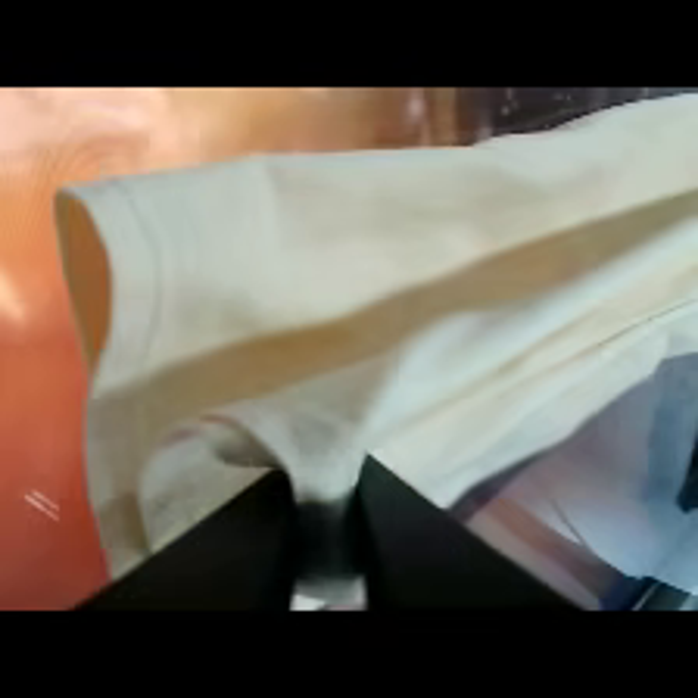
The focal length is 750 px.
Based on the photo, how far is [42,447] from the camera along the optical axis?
22.8cm

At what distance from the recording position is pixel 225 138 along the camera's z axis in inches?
10.25

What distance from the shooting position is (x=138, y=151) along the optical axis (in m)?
0.237

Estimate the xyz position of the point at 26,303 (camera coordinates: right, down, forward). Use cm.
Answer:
(-8.7, -1.7, 21.7)

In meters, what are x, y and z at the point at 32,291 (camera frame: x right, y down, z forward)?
(-0.085, -0.020, 0.218)

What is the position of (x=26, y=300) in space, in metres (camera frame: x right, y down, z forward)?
(-0.087, -0.018, 0.217)

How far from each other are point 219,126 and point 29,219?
76 millimetres

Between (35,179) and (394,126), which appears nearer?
(35,179)

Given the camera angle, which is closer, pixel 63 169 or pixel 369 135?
pixel 63 169

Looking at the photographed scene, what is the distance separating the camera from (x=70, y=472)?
0.777 feet

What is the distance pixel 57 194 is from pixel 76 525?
0.105 m

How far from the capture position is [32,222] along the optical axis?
216mm

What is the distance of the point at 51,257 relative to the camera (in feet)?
0.725

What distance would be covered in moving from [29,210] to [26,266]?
0.016 m

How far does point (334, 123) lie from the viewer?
0.963ft

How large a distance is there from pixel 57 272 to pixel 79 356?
2.7 cm

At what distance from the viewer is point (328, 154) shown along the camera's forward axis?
286mm

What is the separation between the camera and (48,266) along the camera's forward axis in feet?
0.723

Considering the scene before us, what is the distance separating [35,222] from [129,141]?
0.136 ft

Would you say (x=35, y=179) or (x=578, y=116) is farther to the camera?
(x=578, y=116)
